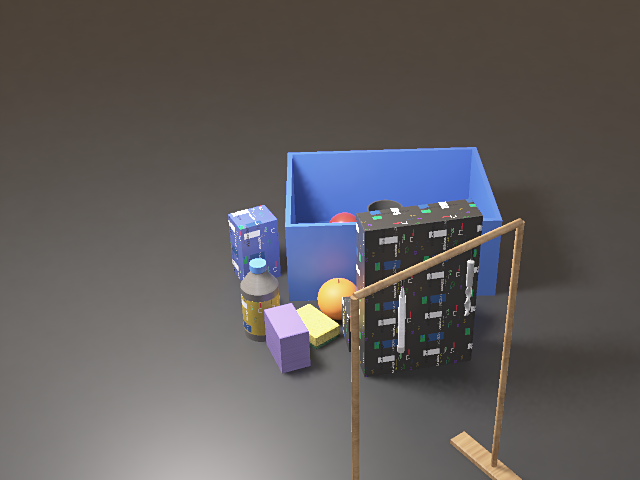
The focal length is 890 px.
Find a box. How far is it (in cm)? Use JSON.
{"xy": [254, 240], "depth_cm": 173.5}
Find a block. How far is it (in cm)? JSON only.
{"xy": [287, 338], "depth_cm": 152.1}
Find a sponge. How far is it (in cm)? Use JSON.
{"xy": [318, 326], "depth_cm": 162.1}
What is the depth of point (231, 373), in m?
1.563
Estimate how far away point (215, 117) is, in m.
2.462
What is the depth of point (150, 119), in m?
2.462
